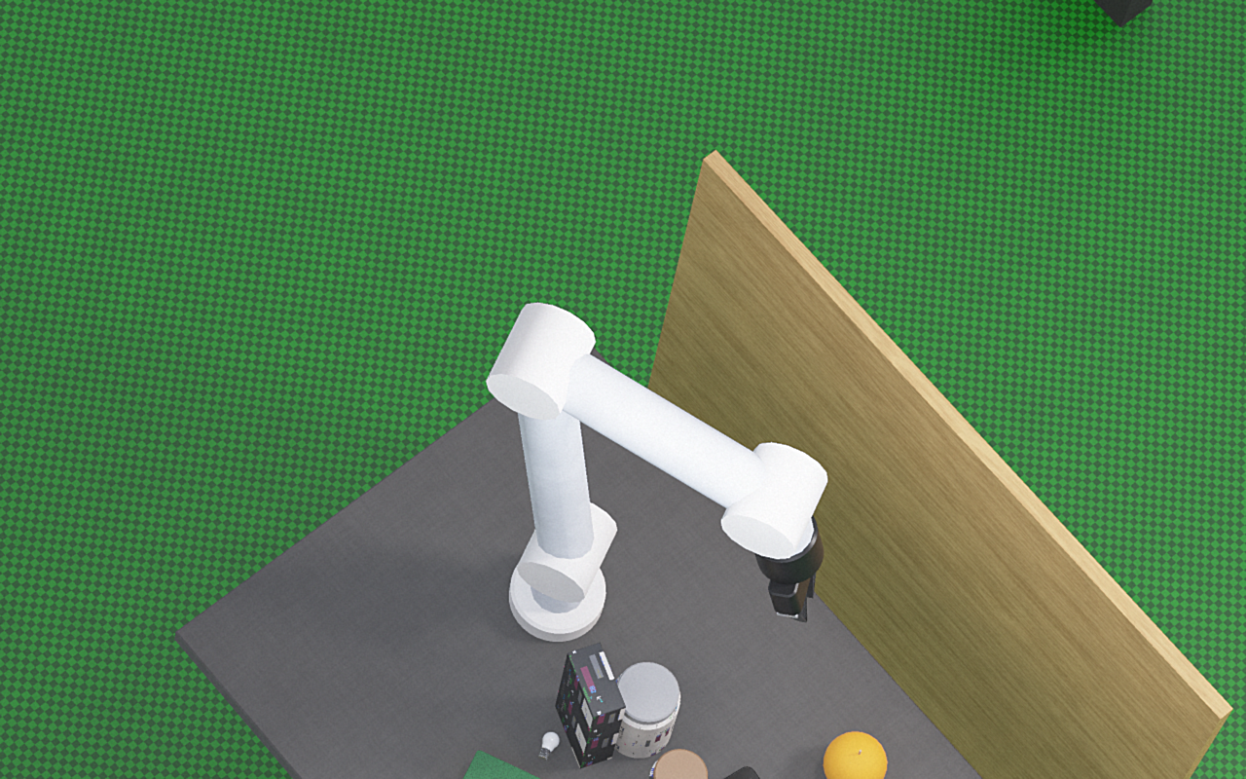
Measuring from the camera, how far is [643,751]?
5370mm

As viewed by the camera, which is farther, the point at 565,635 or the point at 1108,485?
the point at 1108,485

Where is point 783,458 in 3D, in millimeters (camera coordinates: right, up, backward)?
(173, -74, -4945)

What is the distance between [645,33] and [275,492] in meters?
0.917

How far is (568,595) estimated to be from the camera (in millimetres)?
5321

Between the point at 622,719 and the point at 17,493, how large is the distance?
1.396 metres

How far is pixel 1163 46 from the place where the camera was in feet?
22.407

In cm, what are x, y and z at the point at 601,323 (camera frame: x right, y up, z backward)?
(-3.1, 9.4, -655.4)

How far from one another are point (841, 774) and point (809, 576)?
38.6 centimetres

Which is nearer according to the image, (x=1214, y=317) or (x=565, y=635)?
(x=565, y=635)

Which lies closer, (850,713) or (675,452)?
(675,452)

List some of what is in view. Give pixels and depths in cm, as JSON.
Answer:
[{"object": "box", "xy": [590, 705], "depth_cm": 523.0}, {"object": "bulb", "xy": [548, 745], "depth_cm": 537.6}]

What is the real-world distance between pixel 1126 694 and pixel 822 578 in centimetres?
66.8

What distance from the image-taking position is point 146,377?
21.169 ft

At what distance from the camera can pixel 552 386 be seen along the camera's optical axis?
4.875 meters

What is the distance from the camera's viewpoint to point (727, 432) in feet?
19.428

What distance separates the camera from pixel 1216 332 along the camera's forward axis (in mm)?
6642

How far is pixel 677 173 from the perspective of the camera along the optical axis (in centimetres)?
666.4
